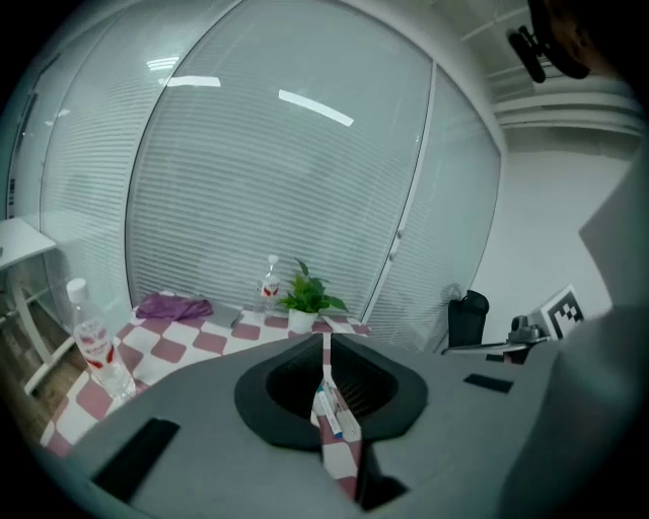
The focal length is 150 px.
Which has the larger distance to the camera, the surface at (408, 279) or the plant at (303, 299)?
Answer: The surface at (408, 279).
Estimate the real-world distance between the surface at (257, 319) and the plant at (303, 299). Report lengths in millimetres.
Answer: Approx. 199 mm.
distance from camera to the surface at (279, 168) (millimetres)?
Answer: Approx. 462 mm.
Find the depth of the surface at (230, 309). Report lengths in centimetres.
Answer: Approx. 47.9 cm.
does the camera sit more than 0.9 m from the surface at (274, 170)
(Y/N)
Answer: N.
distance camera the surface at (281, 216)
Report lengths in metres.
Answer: Approx. 0.511 m.
